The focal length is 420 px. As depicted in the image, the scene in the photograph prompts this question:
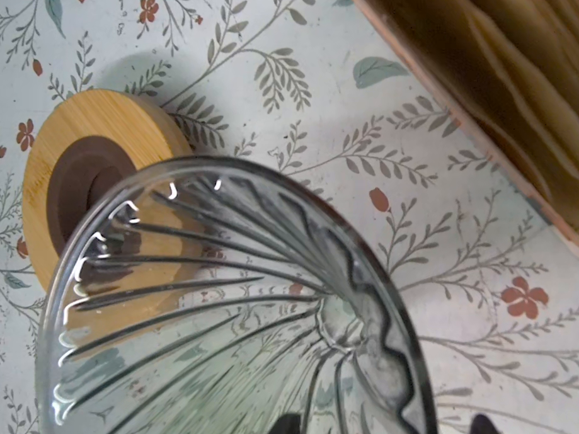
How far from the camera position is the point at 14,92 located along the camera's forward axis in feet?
0.93

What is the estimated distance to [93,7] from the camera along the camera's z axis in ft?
0.81

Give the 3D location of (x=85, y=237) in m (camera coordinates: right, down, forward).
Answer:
(-0.049, 0.004, 0.122)

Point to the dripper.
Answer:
(220, 351)

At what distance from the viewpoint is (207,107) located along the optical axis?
0.21 metres

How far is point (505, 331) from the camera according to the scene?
0.14 m

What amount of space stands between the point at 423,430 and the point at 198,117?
0.557 ft

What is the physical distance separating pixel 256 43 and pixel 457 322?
14.0 centimetres

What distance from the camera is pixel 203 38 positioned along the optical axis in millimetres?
209

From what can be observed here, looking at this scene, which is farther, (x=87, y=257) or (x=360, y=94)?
(x=360, y=94)

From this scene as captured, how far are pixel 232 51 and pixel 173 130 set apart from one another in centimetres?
4.3

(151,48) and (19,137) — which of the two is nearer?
(151,48)

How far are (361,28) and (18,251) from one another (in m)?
0.23

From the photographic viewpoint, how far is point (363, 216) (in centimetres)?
17.0

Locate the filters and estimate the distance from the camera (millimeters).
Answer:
[554,23], 66 millimeters

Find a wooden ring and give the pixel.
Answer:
(96, 135)

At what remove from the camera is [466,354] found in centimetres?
15.0

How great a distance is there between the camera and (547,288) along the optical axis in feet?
0.44

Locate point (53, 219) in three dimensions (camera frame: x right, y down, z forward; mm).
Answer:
(-104, 0, 224)

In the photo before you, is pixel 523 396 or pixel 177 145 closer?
pixel 523 396
